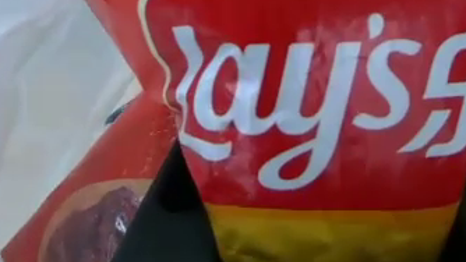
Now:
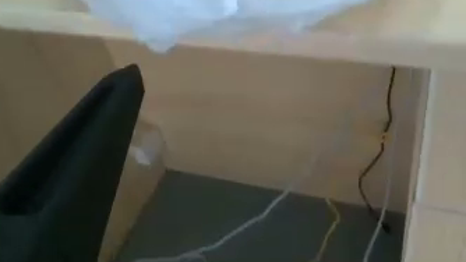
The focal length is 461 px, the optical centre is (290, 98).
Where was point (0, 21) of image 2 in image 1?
out of view
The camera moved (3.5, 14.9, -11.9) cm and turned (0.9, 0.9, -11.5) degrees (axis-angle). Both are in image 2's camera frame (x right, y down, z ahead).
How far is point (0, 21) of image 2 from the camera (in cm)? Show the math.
Match in image 1: out of view, so can't triangulate
Estimated depth ≈ 32.2 cm
